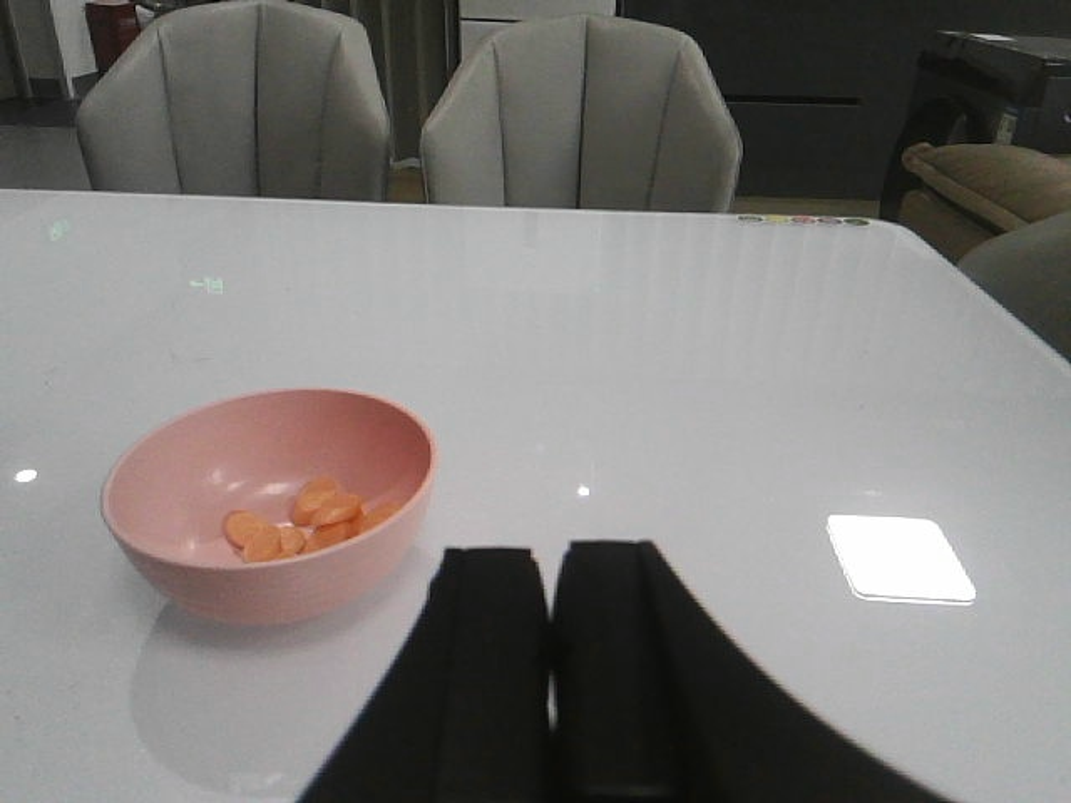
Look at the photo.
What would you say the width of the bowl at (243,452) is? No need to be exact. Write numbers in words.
one hundred twenty-six millimetres
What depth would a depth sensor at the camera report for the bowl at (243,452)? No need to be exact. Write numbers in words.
four hundred six millimetres
